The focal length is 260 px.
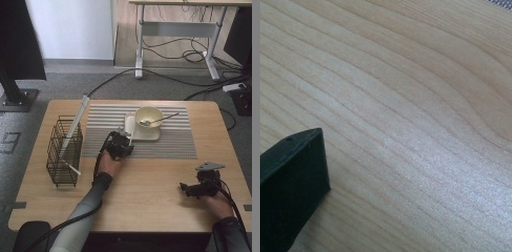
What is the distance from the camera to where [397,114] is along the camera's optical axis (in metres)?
0.110

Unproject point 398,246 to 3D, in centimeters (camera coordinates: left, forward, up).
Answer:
(-0.5, 8.8, -4.1)

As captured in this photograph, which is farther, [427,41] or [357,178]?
[427,41]

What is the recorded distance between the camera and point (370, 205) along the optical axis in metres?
0.096

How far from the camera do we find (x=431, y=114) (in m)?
0.108

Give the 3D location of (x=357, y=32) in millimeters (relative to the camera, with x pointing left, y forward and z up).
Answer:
(14, 134, 47)

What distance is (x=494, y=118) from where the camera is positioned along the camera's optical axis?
0.336 feet

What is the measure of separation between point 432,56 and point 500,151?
5.4 centimetres

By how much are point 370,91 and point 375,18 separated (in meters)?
0.045

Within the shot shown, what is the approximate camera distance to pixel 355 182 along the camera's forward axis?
10.1 cm

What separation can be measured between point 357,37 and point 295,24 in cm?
3.5

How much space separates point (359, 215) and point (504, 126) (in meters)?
0.066

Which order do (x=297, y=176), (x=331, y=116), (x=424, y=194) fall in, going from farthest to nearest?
1. (x=331, y=116)
2. (x=424, y=194)
3. (x=297, y=176)

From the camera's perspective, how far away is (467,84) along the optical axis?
11.1cm

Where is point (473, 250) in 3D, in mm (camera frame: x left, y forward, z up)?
(-29, 84, -42)

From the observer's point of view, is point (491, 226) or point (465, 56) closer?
point (491, 226)

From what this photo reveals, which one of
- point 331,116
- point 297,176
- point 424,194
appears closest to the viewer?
point 297,176

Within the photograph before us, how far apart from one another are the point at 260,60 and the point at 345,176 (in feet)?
0.244

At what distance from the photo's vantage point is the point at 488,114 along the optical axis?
10.4 centimetres

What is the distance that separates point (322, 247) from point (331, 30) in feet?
0.329

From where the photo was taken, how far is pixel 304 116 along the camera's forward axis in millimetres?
117

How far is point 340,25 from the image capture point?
138mm

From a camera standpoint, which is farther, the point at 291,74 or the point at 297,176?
the point at 291,74
